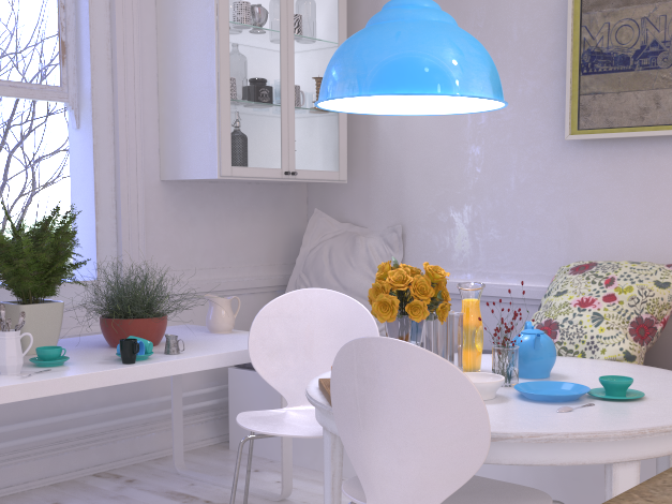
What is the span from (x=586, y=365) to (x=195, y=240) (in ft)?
7.10

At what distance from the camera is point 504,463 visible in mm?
2051

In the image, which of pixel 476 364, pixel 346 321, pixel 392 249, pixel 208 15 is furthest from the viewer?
pixel 392 249

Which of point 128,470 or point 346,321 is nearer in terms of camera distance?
point 346,321

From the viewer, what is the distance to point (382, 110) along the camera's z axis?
308 cm

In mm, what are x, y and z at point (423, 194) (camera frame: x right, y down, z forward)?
(417, -270, 4512)

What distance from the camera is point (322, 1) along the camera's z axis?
4491 mm

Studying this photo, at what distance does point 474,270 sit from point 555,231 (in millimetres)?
458

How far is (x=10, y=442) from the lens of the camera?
3734 millimetres

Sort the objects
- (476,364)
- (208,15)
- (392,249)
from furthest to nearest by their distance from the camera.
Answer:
(392,249) > (208,15) > (476,364)

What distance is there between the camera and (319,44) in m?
4.49

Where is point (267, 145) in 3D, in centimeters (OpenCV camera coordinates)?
(-30, -47, 426)

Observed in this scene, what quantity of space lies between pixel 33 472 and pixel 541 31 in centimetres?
278

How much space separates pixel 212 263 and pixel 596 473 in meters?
2.15

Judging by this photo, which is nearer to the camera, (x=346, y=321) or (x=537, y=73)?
(x=346, y=321)

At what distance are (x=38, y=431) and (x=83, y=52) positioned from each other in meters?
1.59

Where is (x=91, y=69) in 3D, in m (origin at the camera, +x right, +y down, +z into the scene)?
(-1.02, -0.76, 4.09)

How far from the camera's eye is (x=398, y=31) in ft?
8.58

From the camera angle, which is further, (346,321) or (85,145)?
(85,145)

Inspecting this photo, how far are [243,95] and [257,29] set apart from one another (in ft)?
0.99

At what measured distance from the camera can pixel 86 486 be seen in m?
3.83

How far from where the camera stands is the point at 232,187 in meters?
4.64

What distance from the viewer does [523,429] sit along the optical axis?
2.05 metres
